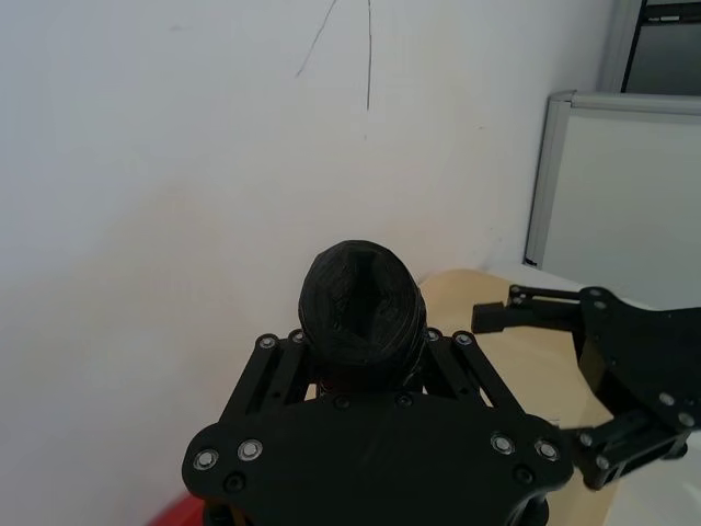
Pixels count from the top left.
Query: Tell me how far into the scene the spot at (362, 269) sits, measured from the camera. Measure in metres.
Result: 0.154
Query: If I'm looking through this camera, how far away is the spot at (502, 93), in metres?
Result: 0.533
Query: Which is more close to camera, the spot at (473, 208) or the spot at (144, 64)?
Result: spot at (144, 64)
Query: Compute the depth of the spot at (116, 128) in camera coordinates. Measure in metres.
Result: 0.214
Query: Tell which is farther away: the spot at (460, 247) or the spot at (249, 73).
Result: spot at (460, 247)
Query: Work out how far the spot at (502, 93) is from the spot at (460, 247). Measure in metres.
Result: 0.207
